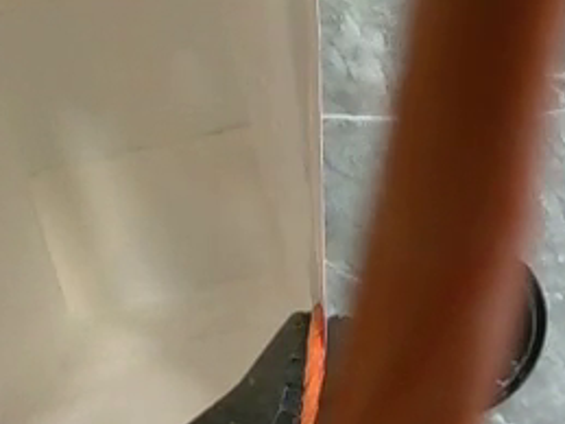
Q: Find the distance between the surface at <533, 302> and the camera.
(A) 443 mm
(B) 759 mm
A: (A) 443 mm
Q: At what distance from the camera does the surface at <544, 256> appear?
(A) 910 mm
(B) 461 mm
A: (B) 461 mm
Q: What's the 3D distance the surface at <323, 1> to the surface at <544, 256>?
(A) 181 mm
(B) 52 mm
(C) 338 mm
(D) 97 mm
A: (A) 181 mm
